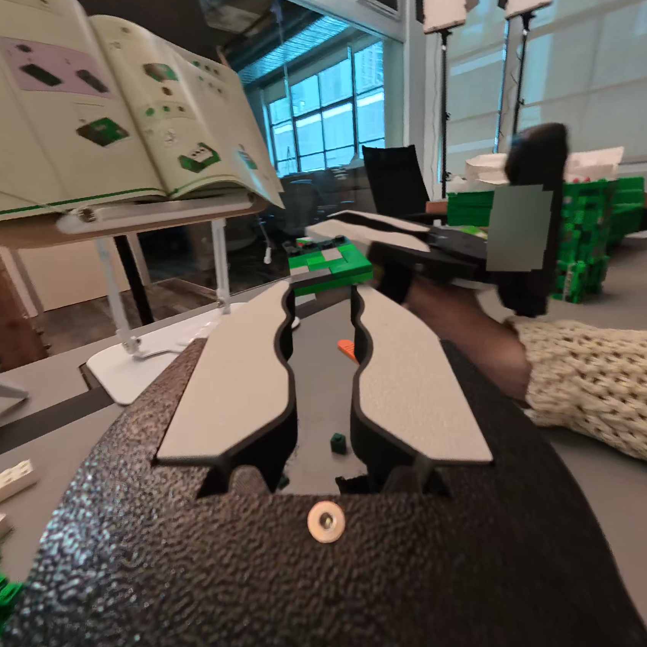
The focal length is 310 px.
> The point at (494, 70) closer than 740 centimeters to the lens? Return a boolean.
true
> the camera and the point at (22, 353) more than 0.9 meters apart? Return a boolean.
true
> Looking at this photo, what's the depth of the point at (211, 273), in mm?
3614 millimeters
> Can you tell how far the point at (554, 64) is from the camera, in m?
3.037 meters
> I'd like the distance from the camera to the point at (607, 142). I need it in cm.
298.7 centimeters
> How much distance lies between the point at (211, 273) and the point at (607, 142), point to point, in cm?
440.1 centimeters
